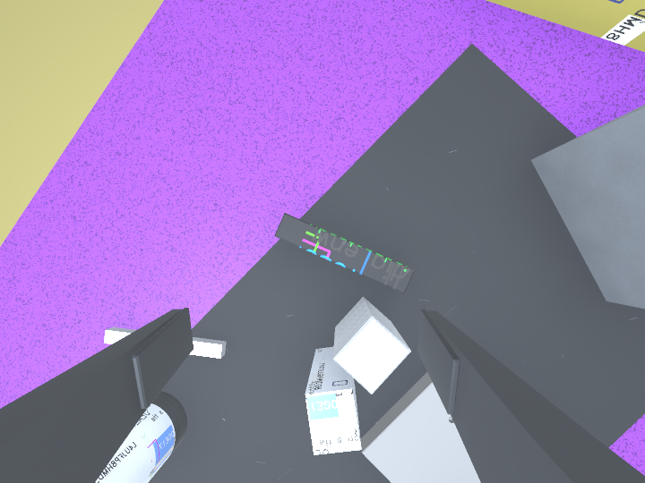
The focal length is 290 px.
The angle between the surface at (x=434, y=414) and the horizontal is 0 deg.
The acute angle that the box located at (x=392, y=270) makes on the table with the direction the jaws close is 24 deg.
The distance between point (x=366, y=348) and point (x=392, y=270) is 5 centimeters.
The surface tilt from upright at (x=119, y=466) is 0 deg.
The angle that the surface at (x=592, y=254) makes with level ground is 90 deg.
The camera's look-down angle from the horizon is 86 deg.
